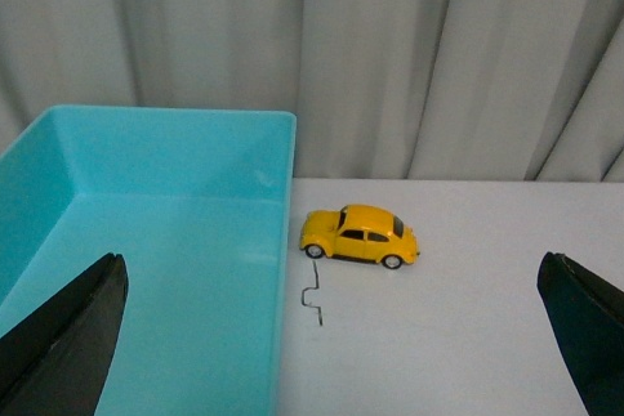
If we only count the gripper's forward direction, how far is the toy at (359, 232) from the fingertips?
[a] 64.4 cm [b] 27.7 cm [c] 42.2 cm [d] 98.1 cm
b
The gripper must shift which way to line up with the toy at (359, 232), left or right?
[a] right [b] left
a
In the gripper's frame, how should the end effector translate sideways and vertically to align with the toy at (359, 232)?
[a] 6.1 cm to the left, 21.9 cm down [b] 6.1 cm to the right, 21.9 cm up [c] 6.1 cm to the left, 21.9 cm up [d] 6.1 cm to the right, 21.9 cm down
d
